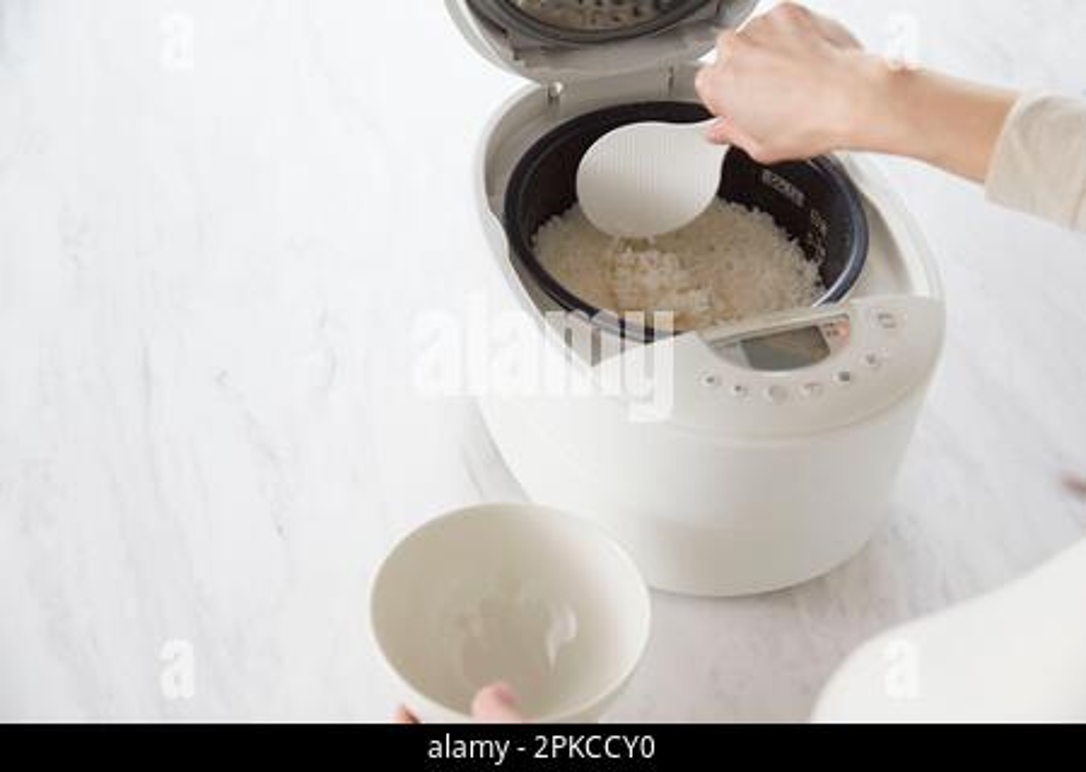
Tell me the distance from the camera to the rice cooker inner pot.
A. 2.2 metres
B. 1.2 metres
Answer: B
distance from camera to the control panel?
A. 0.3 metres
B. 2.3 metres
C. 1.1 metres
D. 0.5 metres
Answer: C
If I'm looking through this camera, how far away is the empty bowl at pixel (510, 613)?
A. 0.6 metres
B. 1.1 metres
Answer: B
